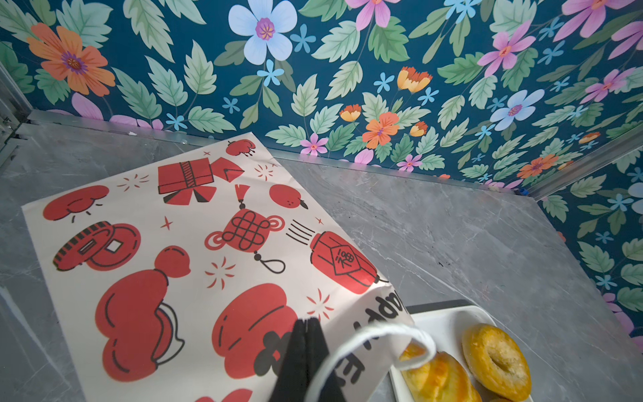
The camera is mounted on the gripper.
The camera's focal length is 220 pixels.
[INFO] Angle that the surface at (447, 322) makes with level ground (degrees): 2
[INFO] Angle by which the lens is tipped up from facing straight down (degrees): 40
